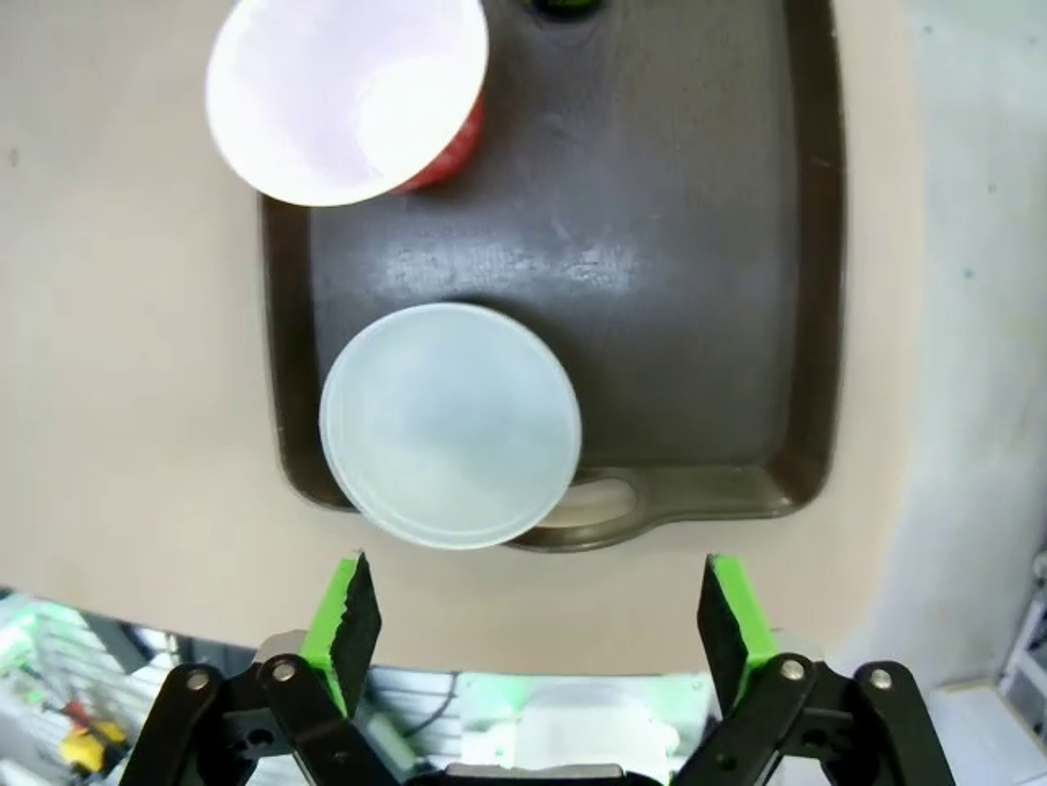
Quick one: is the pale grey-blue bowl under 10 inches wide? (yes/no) Yes.
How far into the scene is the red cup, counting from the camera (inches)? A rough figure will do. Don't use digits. Seven inches.
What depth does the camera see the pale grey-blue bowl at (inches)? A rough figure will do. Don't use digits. Eleven inches.
